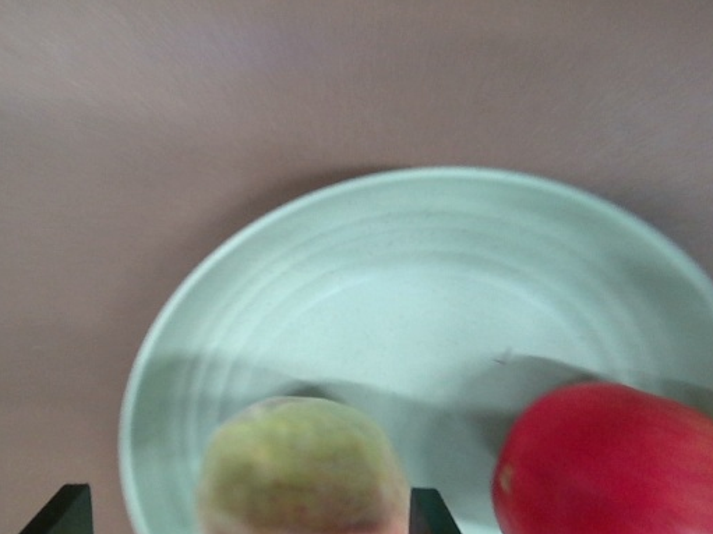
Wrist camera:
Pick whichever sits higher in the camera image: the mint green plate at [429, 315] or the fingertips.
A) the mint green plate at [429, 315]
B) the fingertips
A)

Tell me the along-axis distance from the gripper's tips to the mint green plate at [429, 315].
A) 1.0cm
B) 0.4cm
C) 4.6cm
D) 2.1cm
C)

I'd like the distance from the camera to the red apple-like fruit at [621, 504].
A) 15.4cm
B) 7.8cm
A)

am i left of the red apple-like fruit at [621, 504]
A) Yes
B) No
A)

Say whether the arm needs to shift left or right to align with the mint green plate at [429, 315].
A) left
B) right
B)

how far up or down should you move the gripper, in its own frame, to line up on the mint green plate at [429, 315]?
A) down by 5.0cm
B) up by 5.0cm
B)

